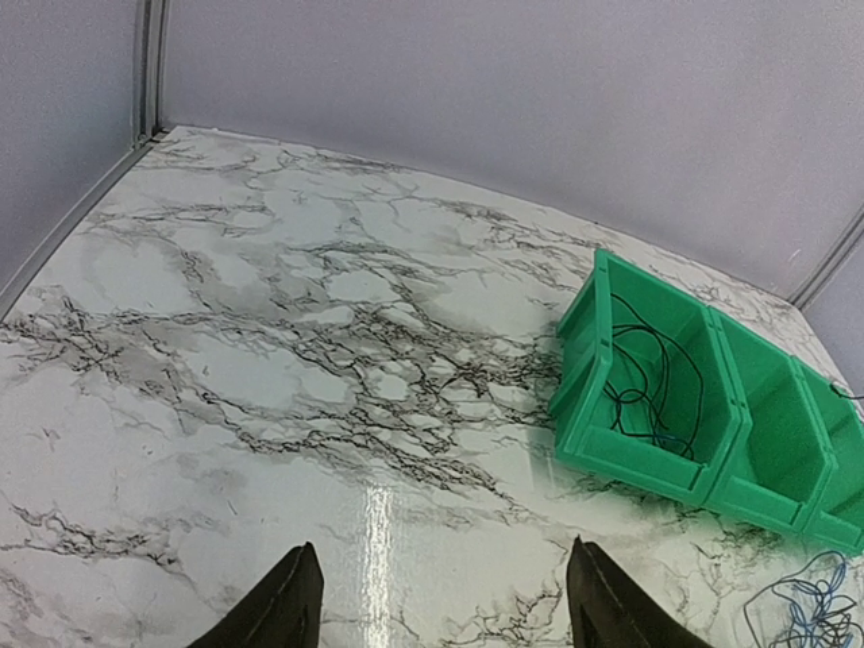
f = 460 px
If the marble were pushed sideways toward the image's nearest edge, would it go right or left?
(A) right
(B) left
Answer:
B
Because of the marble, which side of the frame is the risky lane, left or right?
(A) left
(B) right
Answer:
A
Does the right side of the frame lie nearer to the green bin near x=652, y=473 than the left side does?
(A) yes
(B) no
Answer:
A
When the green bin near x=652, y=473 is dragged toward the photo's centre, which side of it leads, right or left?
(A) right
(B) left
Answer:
B
